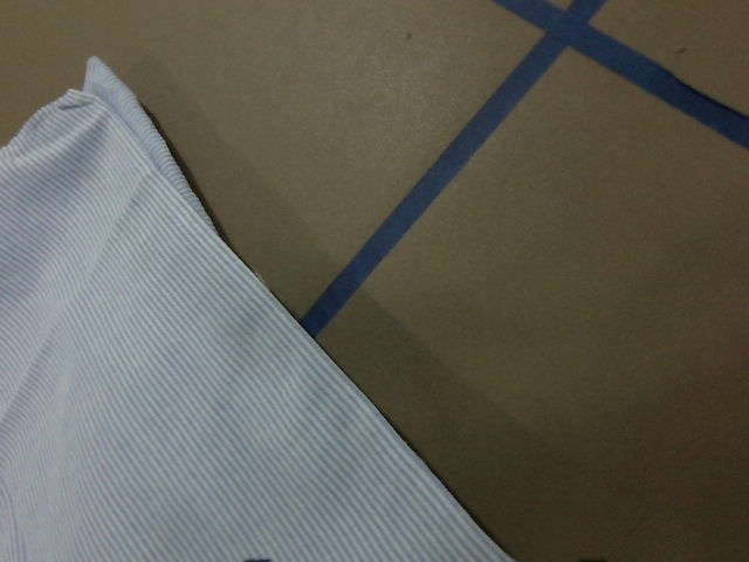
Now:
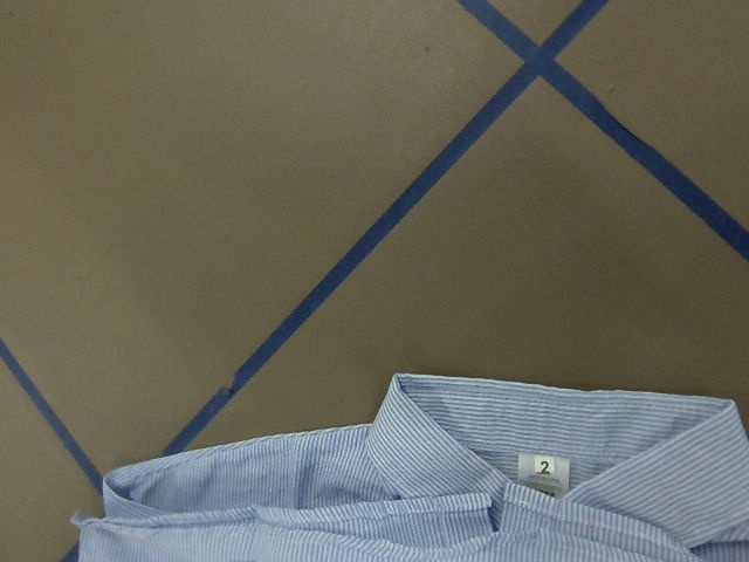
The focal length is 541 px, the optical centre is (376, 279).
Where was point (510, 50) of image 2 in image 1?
[524, 21]
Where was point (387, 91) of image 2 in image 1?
[359, 94]
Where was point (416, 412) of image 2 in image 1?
out of view
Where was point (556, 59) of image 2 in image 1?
[591, 22]
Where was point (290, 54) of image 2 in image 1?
[238, 66]
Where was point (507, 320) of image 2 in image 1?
[552, 409]
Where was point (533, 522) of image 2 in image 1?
out of view
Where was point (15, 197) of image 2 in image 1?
out of view
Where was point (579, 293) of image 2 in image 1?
[671, 358]
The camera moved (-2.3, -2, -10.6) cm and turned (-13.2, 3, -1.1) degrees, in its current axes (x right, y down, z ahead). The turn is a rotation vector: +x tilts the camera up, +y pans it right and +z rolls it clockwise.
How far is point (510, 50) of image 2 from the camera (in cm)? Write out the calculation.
In image 1: (524, 21)
Lens distortion: small
Without the rotation = (524, 21) rotated by (13.2, -3, 1.1) degrees = (521, -146)
Shift in y = -146 − 50 = -196 px
Pixels from centre = -146 − 279 = -425 px
Depth = (focal length × move down − pixels from centre × move ahead) ÷ shift = (541 × (-2) − (-425) × (-10.6)) ÷ (-196) = (-1082 − 4505) ÷ (-196) = -5587 ÷ (-196) = 28.5 cm
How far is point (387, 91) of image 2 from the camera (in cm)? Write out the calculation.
In image 1: (359, 94)
Lens distortion: small
Without the rotation = (359, 94) rotated by (13.2, -3, 1.1) degrees = (332, -62)
Shift in y = -62 − 91 = -153 px
Pixels from centre = -62 − 279 = -341 px
Depth = (focal length × move down − pixels from centre × move ahead) ÷ shift = (541 × (-2) − (-341) × (-10.6)) ÷ (-153) = (-1082 − 3614.6) ÷ (-153) = -4696.6 ÷ (-153) = 30.7 cm
